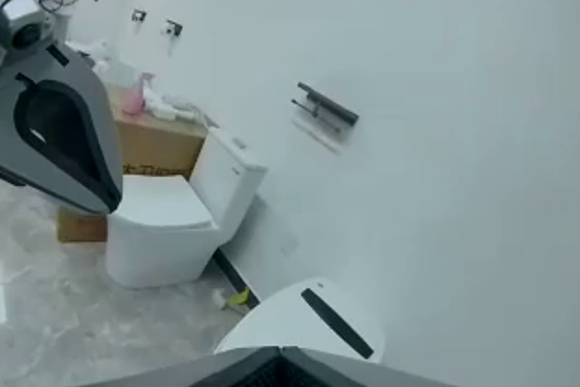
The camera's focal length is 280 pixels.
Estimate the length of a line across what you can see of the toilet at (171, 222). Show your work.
Physical size ≈ 83.4 cm
Edge pixels: (139, 287), (218, 129)
Size in pixels = sqrt((218 - 139)^2 + (287 - 129)^2) = 177 px
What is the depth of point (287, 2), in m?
1.350
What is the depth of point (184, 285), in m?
1.404
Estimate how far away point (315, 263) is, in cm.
123.2
